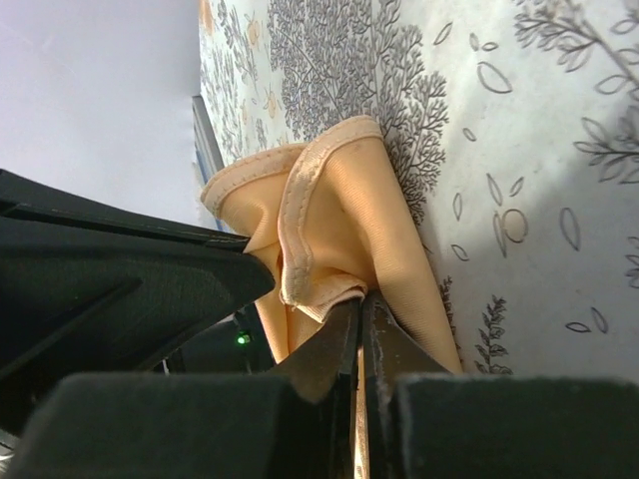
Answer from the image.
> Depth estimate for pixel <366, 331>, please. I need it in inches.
Its depth is about 4.0 in.
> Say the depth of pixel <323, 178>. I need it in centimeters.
About 12.3 cm from the camera.
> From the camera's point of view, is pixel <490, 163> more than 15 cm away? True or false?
False.
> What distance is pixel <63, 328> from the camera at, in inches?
4.7 in or so.
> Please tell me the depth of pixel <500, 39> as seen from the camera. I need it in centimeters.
8.6 cm or so.
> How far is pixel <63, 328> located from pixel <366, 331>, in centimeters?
About 8.0 cm apart.
